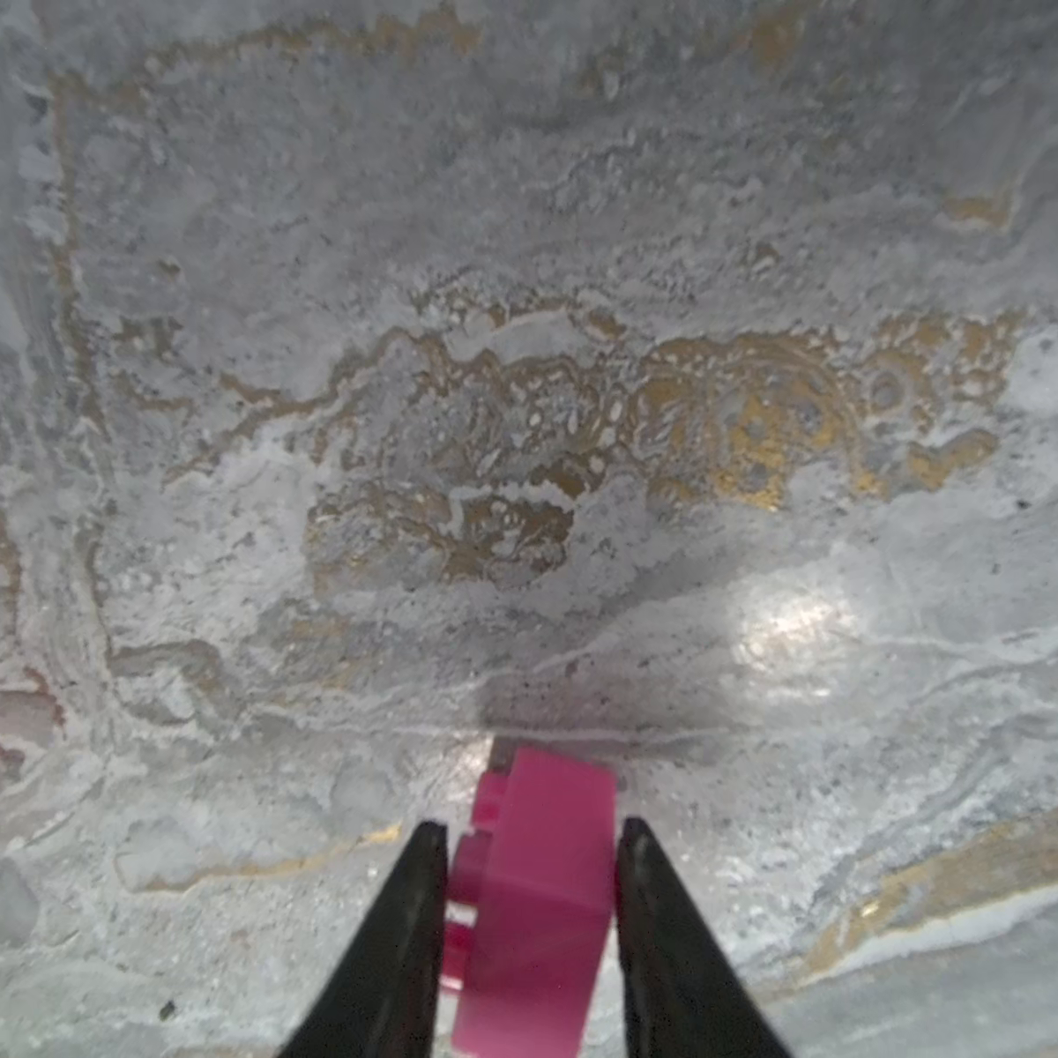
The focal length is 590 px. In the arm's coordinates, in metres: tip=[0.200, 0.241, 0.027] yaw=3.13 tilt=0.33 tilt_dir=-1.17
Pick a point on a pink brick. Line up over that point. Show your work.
Pink brick: at (540, 897)
Spot straight below the gripper: (540, 855)
Error right in the image ≈ 0.001 m
Error up in the image ≈ 0.006 m (as if seen from straight overhead; perspective puts the point's pixel below the landing spot)
Image right, in the arm's axes = (cos(yaw), sin(yaw)) = (cos(3.13), sin(3.13)) = (-1.000, 0.012)
Image up, in the arm's axes = (-sin(yaw), cos(yaw)) = (-0.012, -1.000)
Move = error right × image right + error up × image up = 0.001 × (-1.000, 0.012) + 0.006 × (-0.012, -1.000) = (-0.001, -0.006) m
New position = tip + move = (0.200, 0.241) + (-0.001, -0.006) = (0.199, 0.235) m
Length of the move = √((-0.001)² + (-0.006)²) = 0.006 m
Lined up before moving (within 0.02 m)? 0.006 < 0.02, so yes
